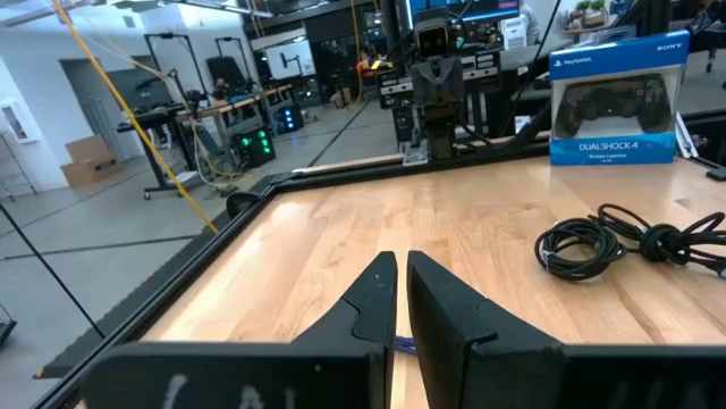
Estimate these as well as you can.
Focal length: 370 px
The side of the gripper that the knot at (661, 248) is on is the right.
The distance between the camera and the knot at (661, 248) comes out to 343 millimetres.
